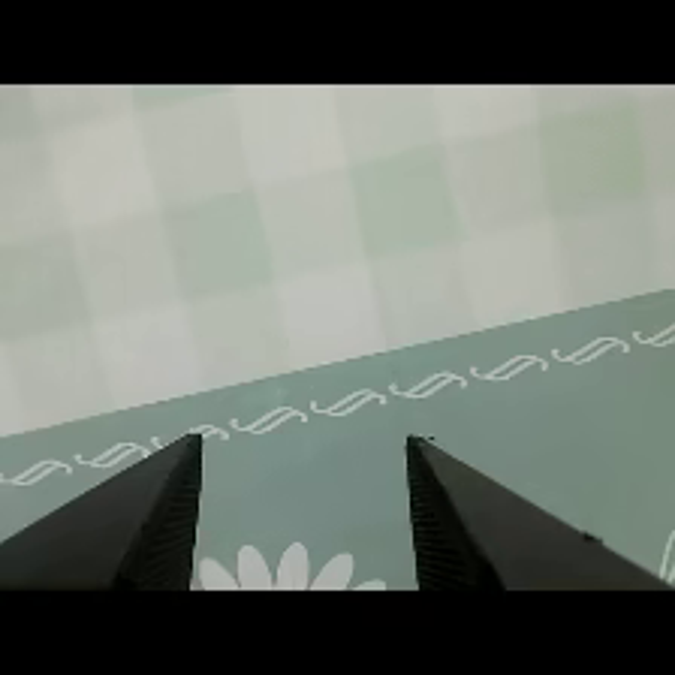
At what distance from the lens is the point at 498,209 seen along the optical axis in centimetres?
29.9

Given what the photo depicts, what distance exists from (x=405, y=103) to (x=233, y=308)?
10.9 cm

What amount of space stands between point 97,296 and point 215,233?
57 millimetres

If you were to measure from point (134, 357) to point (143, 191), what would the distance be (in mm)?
70

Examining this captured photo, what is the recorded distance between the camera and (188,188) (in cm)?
29.8

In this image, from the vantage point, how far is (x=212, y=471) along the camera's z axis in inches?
12.54

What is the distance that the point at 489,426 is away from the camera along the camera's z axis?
12.41 inches

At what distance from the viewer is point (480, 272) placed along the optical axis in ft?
0.997

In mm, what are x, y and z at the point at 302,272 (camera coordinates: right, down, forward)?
(-5, -32, 304)

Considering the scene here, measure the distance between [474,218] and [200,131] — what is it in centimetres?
11.8

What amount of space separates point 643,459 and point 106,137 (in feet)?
0.874

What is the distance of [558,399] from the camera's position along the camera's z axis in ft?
1.026

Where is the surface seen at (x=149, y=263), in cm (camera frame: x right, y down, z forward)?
(-6.9, -3.6, 30.4)

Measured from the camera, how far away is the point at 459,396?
313mm

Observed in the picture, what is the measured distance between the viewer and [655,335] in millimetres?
307

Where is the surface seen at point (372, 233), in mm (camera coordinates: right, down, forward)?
(24, -48, 301)

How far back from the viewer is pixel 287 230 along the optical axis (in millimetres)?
301

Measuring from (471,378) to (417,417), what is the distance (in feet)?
0.094
